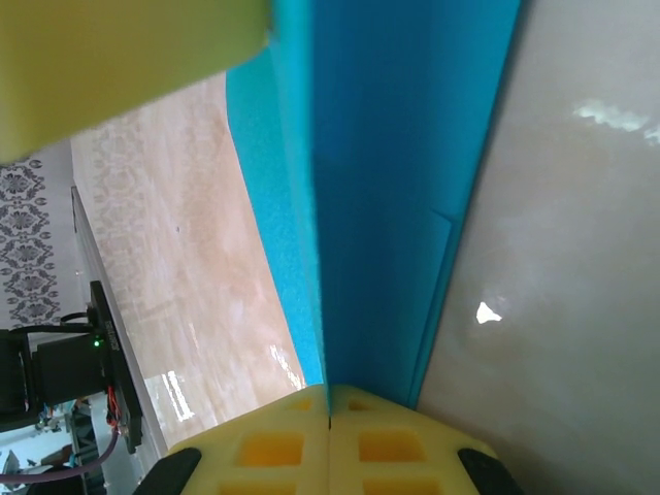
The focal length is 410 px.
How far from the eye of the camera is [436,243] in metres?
0.071

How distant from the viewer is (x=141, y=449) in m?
0.366

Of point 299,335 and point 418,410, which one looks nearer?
point 418,410

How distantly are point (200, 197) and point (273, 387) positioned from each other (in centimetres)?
8.3

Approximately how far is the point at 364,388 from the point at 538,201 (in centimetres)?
5.4

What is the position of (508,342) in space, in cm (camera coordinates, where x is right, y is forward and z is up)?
(2.9, 6.5, -1.5)

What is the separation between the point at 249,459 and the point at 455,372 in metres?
0.040

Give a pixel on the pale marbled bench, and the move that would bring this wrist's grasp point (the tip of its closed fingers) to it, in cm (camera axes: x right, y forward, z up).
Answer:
[556,258], offset (3.2, -3.6, 3.4)

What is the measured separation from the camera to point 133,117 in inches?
9.65

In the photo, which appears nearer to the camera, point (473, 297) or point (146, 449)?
point (473, 297)

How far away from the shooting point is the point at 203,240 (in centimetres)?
17.0

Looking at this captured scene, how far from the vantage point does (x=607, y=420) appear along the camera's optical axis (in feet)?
0.178

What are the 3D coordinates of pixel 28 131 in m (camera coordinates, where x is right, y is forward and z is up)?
(-0.031, 0.041, 0.012)

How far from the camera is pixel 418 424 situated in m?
0.071

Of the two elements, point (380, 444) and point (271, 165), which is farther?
point (271, 165)

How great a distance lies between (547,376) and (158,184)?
208 mm

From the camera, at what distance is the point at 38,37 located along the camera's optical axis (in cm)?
3.9

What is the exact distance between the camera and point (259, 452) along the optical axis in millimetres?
72
